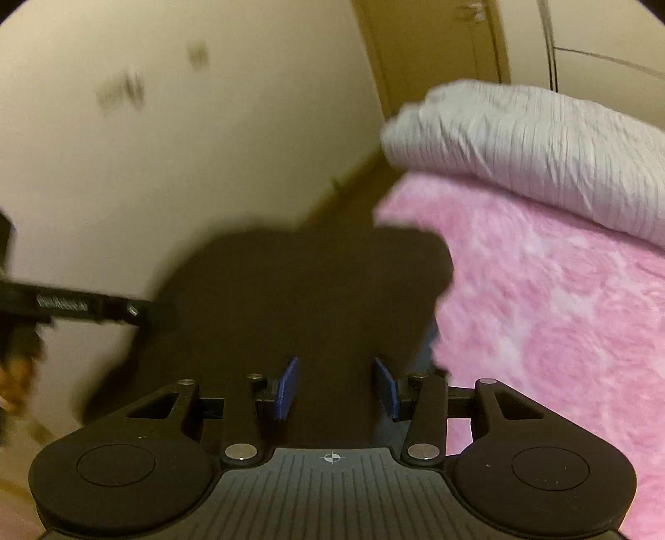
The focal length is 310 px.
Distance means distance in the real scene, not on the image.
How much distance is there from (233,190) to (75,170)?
557mm

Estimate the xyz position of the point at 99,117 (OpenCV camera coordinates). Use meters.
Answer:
(-0.671, -0.495, 0.640)

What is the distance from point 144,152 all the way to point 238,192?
14.38 inches

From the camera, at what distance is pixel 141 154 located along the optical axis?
772 mm

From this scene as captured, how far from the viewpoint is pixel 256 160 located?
99.7cm

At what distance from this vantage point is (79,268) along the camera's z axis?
746mm

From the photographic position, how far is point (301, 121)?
3.378 ft

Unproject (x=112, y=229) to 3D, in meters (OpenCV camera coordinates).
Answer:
(-0.662, -0.164, 0.789)

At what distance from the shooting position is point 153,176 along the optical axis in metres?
0.820

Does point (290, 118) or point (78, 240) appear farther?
point (290, 118)

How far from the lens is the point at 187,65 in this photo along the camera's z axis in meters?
0.732

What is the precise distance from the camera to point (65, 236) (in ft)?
2.258

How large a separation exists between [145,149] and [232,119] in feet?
0.999

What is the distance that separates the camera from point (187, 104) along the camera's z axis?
79.0 centimetres

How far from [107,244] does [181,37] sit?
0.719 metres

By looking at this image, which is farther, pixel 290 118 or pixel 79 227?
pixel 290 118

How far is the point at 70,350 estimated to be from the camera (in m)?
0.780

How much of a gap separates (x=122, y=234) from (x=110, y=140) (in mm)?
306

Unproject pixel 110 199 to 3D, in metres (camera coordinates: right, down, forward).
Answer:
(-0.654, -0.256, 0.757)

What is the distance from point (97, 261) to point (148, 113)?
491mm
